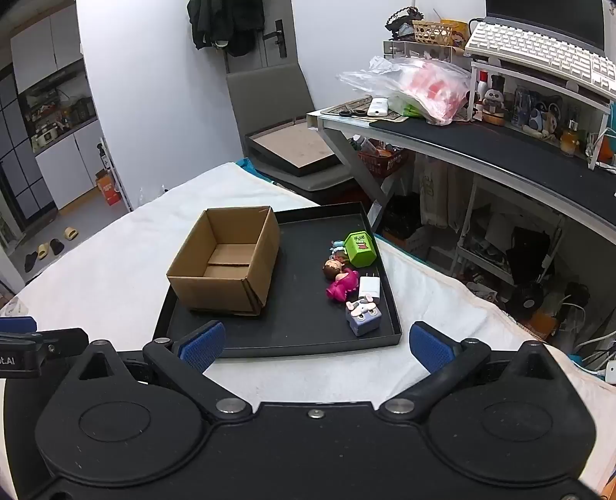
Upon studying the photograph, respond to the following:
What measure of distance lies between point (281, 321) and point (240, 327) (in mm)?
72

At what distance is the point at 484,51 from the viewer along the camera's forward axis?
1.324 feet

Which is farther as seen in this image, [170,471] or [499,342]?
[499,342]

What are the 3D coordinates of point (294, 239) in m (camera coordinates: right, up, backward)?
(-0.049, 0.037, -0.627)

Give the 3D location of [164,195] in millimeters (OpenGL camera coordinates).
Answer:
(-539, 214, -903)

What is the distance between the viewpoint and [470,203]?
0.722 metres

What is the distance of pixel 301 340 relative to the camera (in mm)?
443

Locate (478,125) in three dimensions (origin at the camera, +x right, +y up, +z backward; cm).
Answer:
(35.9, 29.0, -51.9)

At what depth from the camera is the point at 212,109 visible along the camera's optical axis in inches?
66.59

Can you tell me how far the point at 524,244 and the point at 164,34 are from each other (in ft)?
6.916

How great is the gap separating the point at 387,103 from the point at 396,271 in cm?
40.9

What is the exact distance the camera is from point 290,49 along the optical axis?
1.122m

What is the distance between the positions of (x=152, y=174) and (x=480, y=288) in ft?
6.274

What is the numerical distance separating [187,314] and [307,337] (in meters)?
0.236

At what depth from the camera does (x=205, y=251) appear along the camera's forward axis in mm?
573

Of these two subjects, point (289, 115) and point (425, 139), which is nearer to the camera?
point (425, 139)

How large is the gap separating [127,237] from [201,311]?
0.468 m

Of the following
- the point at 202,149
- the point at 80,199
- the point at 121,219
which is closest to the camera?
the point at 121,219

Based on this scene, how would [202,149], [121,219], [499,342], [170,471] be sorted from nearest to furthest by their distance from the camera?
[170,471] < [499,342] < [121,219] < [202,149]

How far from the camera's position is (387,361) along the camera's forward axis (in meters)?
0.398

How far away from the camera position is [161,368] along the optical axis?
6.9 cm

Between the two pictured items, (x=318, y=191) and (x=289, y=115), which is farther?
(x=289, y=115)

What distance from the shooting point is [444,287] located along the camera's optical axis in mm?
474
